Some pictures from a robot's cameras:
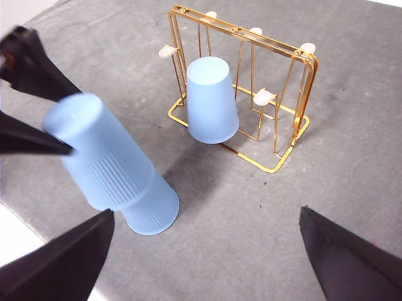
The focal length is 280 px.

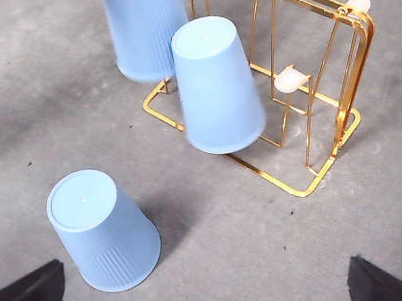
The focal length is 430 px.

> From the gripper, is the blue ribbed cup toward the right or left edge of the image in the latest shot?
left
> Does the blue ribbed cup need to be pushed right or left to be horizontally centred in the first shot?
right
